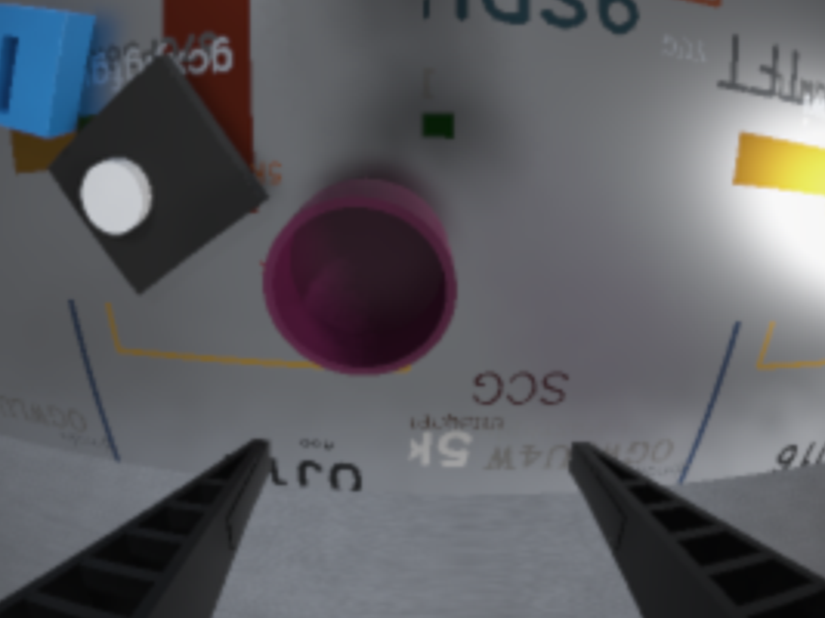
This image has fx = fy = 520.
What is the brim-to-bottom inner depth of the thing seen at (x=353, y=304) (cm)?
3.1 centimetres
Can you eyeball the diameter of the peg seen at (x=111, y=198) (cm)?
3.5 centimetres
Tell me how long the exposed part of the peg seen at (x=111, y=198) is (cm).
0.9 centimetres
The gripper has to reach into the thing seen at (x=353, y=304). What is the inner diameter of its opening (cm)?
7.3 centimetres
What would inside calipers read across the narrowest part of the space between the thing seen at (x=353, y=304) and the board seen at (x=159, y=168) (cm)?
1.5 centimetres
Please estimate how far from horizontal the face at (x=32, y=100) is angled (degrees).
0 deg
